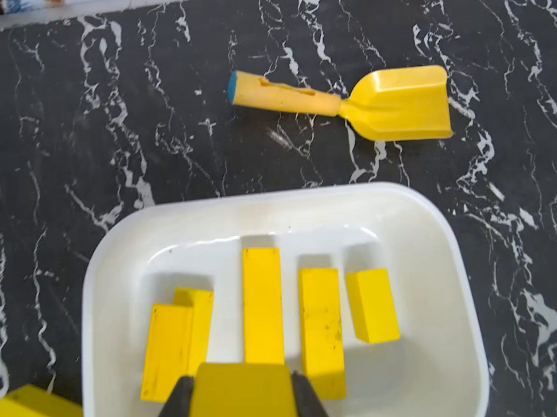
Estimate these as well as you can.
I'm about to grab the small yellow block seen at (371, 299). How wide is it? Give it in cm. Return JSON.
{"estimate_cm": 3.0}
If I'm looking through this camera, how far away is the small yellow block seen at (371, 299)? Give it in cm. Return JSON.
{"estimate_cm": 23.2}
